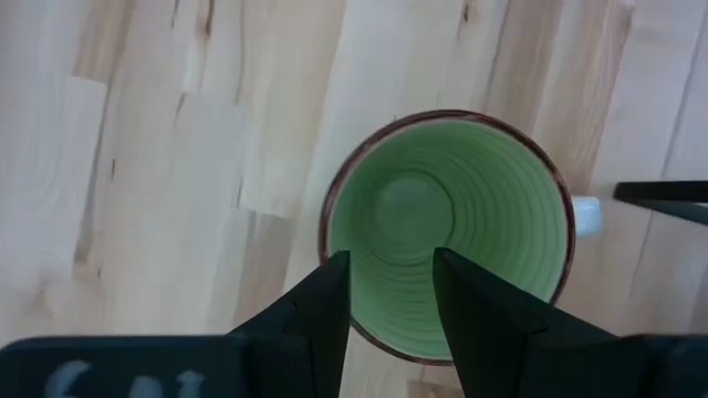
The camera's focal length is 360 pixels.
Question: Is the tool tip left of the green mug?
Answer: yes

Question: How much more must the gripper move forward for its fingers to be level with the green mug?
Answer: about 9.7 centimeters

